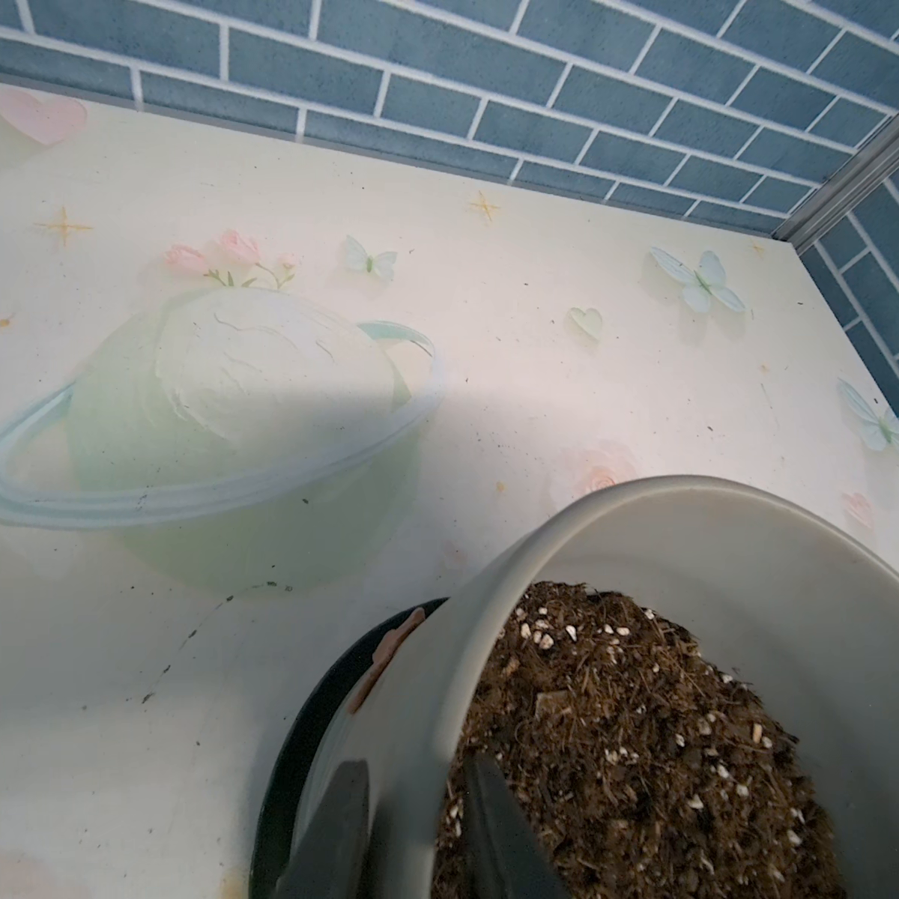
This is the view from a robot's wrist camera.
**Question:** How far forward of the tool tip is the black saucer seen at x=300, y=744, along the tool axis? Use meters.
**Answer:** 0.093 meters.

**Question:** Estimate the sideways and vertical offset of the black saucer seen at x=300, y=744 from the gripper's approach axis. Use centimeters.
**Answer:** 5.3 centimeters left / 11.7 centimeters down.

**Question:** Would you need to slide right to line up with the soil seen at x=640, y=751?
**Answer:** Yes.

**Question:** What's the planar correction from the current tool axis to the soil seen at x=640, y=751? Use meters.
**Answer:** 0.071 meters right / 0.056 meters down.

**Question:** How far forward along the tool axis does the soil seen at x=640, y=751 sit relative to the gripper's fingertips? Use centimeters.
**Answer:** 4.5 centimeters.

